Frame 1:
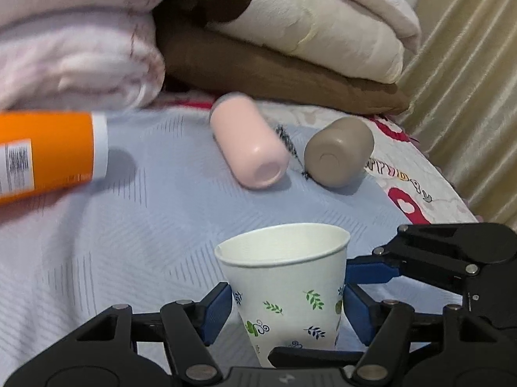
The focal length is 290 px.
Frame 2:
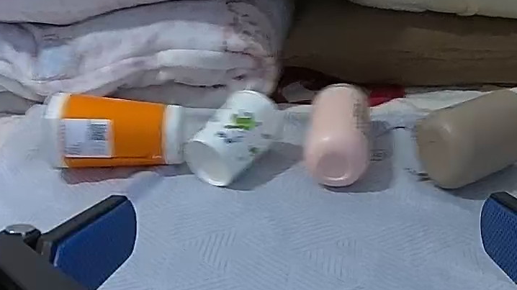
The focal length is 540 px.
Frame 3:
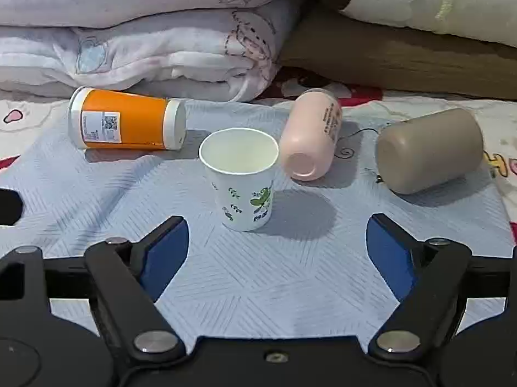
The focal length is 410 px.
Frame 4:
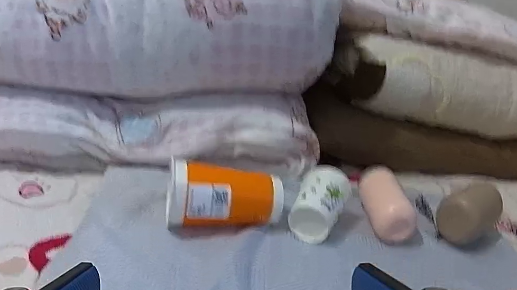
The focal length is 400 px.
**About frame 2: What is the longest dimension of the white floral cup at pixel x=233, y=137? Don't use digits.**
Ten centimetres

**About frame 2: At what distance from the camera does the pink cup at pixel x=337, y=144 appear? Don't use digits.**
Forty-eight centimetres

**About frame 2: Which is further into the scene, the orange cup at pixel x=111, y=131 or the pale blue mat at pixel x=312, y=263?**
The orange cup

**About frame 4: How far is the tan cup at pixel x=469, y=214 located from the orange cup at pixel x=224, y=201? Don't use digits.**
Thirty-three centimetres

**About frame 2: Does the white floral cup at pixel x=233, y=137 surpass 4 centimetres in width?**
Yes

